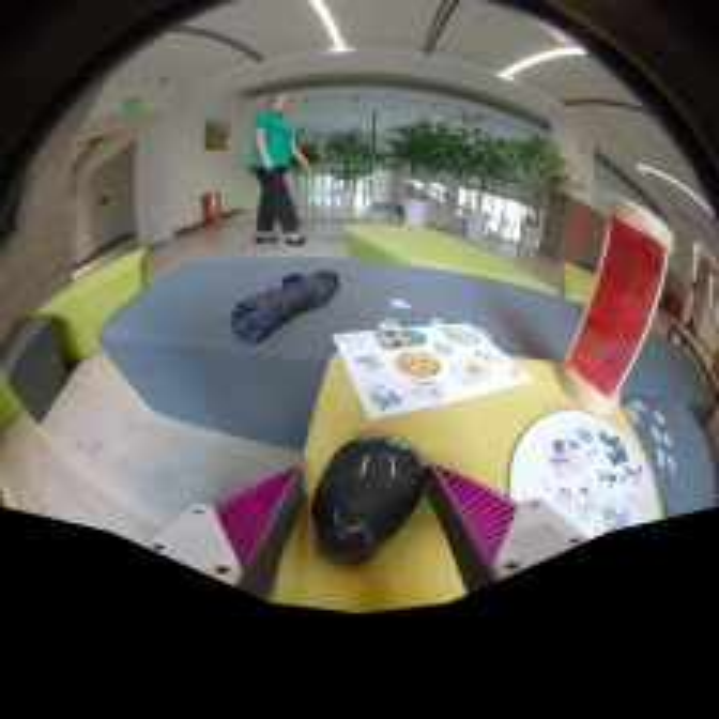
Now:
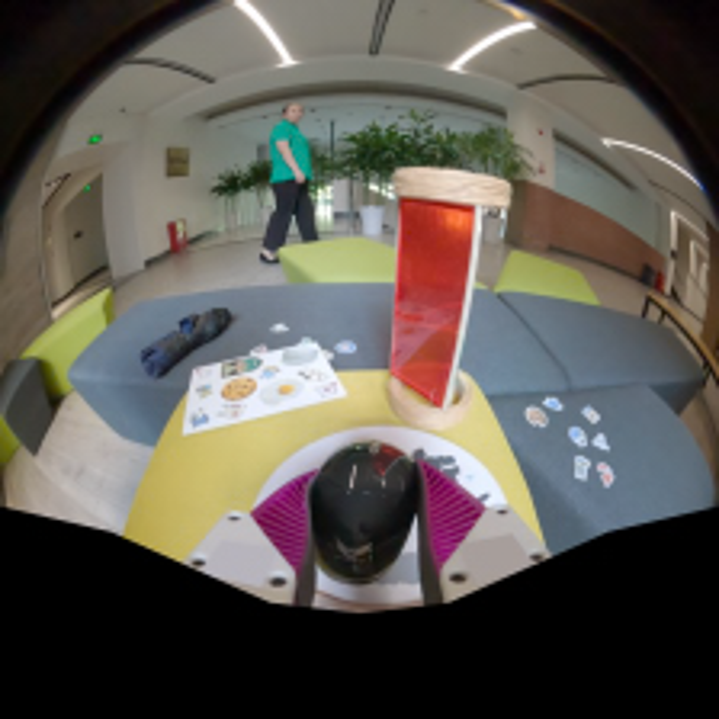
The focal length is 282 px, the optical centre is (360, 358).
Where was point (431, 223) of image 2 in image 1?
[638, 247]
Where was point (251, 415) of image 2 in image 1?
[457, 396]
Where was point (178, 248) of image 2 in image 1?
[210, 221]
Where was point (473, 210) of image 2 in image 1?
[664, 246]
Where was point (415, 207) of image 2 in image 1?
[627, 229]
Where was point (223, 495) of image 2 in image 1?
hidden
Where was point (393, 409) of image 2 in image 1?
[570, 396]
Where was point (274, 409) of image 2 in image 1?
[478, 390]
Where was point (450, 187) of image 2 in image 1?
[662, 233]
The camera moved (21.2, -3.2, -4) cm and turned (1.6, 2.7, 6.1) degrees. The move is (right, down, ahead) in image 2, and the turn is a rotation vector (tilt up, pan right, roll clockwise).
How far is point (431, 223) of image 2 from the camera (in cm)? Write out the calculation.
Match in image 1: (638, 247)
Lens distortion: too large to triangulate
Depth ≈ 20.6 cm
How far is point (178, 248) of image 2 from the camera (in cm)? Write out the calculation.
Match in image 1: (210, 221)
Lens distortion: too large to triangulate
Depth ≈ 411.9 cm
